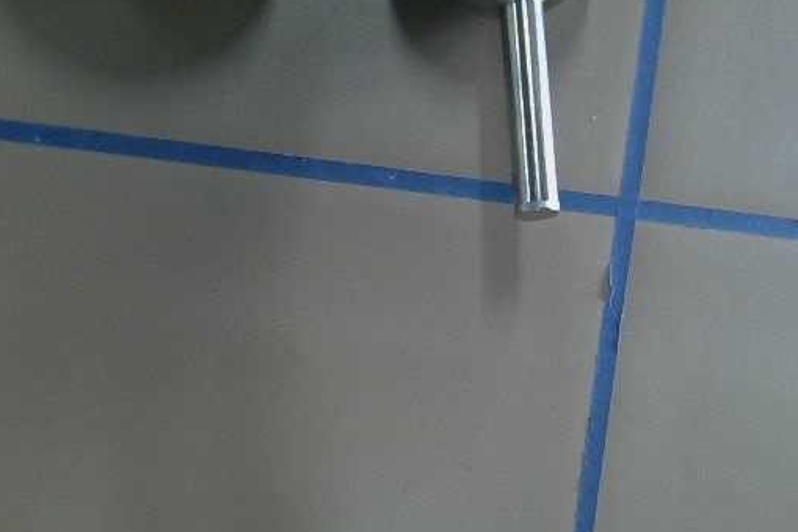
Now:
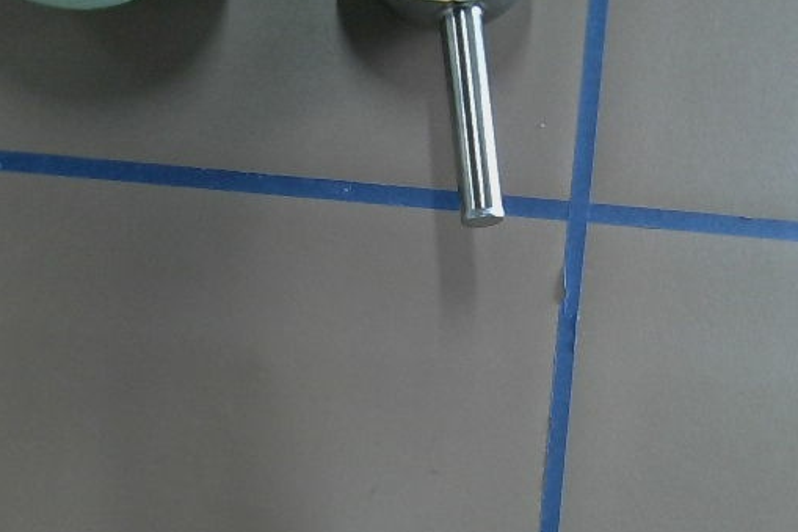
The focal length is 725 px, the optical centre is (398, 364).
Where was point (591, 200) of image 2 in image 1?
[641, 196]
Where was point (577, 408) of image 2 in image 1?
[618, 409]
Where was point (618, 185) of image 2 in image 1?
[669, 183]
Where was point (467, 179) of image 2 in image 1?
[524, 170]
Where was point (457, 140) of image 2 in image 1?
[513, 130]
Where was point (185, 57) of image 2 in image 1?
[232, 34]
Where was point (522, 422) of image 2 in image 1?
[562, 421]
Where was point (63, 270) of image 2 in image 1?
[100, 249]
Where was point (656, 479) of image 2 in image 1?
[694, 483]
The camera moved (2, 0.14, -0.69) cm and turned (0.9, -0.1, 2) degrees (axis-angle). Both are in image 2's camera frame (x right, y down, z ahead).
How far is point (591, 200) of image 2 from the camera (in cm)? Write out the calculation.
Same point in image 1: (641, 196)
Lens distortion: small
With the camera's turn undone = (641, 196) rotated by (-0.9, 0.1, -2) degrees = (636, 200)
Shift in x = 636 − 591 = 45 px
Pixels from centre = 636 − 398 = 238 px
Depth = (focal length × move right − pixels from centre × move ahead) / shift = (725 × 2 − 238 × (-0.69)) / 45 = (1450 − (-164.22)) / 45 = 1614.22 / 45 = 35.9 cm
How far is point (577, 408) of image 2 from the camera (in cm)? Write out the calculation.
Same point in image 1: (618, 409)
Lens distortion: small
With the camera's turn undone = (618, 409) rotated by (-0.9, 0.1, -2) degrees = (621, 413)
Shift in x = 621 − 577 = 44 px
Pixels from centre = 621 − 398 = 223 px
Depth = (focal length × move right − pixels from centre × move ahead) / shift = (725 × 2 − 223 × (-0.69)) / 44 = (1450 − (-153.87)) / 44 = 1603.87 / 44 = 36.5 cm
